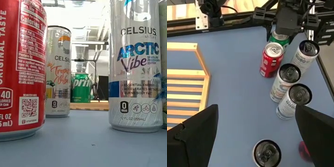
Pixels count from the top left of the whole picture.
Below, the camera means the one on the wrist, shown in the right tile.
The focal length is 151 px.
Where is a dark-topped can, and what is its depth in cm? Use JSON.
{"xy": [266, 152], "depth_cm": 29.9}
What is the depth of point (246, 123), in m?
0.471
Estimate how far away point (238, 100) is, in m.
0.502
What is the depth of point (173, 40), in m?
0.607
